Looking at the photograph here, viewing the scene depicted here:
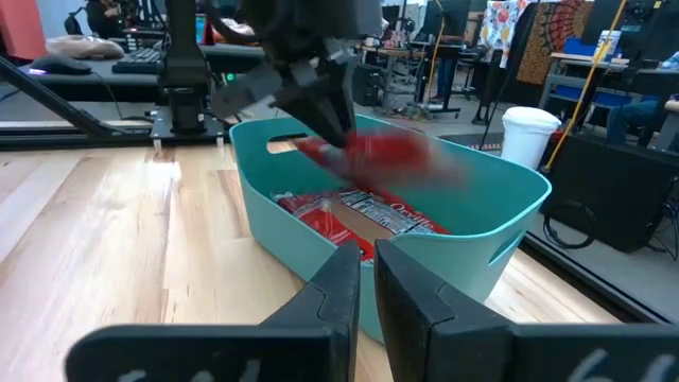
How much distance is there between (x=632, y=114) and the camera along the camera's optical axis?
6.679 feet

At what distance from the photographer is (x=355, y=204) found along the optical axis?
36.8 centimetres

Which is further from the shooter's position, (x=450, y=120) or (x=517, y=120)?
(x=450, y=120)

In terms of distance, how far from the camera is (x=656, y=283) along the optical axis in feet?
5.580

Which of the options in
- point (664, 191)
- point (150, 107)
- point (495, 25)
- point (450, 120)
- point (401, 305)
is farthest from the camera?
point (450, 120)

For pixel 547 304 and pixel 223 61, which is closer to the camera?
pixel 547 304

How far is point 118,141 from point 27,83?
0.141 metres

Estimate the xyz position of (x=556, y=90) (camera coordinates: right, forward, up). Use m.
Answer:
(2.138, 3.338, 0.997)

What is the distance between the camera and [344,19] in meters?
0.248

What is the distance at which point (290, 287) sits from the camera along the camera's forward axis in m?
0.321

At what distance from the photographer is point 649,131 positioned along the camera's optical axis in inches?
77.15

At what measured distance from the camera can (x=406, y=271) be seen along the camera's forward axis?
8.2cm

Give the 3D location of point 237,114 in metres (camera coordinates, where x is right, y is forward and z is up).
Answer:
(-0.072, 0.246, 0.056)

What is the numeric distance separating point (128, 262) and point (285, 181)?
186 millimetres

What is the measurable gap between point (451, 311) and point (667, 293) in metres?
2.268

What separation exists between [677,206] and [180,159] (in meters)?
2.658

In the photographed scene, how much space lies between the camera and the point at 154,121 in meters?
0.666

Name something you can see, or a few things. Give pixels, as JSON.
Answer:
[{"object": "basket", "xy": [456, 229]}]
